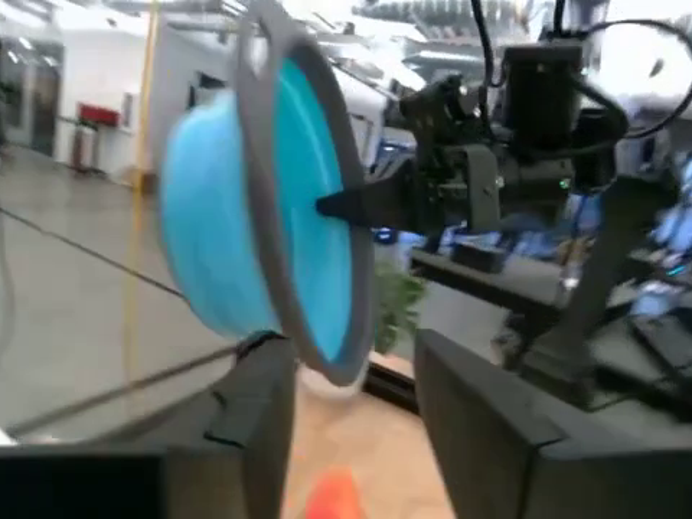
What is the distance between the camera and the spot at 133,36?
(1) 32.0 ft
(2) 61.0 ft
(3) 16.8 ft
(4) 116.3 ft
3
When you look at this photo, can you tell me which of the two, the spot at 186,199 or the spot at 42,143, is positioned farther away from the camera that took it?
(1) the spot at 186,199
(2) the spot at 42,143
2
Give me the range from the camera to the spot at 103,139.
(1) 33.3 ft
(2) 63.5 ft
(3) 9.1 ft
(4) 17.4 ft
4
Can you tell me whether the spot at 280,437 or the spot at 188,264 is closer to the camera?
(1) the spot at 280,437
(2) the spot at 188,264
1
